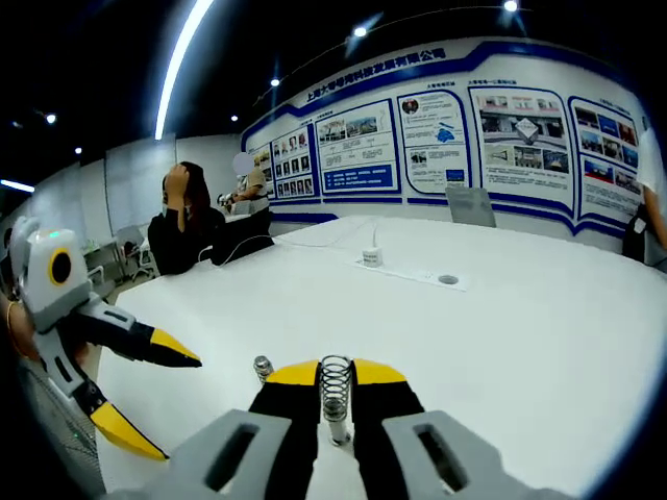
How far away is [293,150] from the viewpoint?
304.1 cm

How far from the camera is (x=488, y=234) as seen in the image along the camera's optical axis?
2.158 ft

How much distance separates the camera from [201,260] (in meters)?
0.660

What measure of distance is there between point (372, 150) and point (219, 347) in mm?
2424

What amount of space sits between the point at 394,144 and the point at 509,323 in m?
2.221

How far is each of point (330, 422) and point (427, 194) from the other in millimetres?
2215

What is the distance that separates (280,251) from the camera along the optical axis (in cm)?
66.5

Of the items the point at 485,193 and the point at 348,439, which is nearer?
the point at 348,439

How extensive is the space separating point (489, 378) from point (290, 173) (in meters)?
3.552

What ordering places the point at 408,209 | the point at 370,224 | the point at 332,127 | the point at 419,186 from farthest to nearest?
1. the point at 332,127
2. the point at 408,209
3. the point at 419,186
4. the point at 370,224

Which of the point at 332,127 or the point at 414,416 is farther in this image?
the point at 332,127

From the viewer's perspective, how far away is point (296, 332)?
0.922 feet

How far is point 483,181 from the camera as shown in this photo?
156.3 centimetres

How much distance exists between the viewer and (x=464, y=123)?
1457 mm

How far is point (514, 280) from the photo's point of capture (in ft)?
1.085

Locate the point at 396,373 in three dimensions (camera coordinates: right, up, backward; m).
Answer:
(0.026, -0.052, -0.085)

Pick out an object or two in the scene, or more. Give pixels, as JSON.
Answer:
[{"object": "spring", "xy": [336, 388]}]

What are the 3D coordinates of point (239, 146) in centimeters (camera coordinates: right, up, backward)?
(-223.1, 252.1, -415.1)
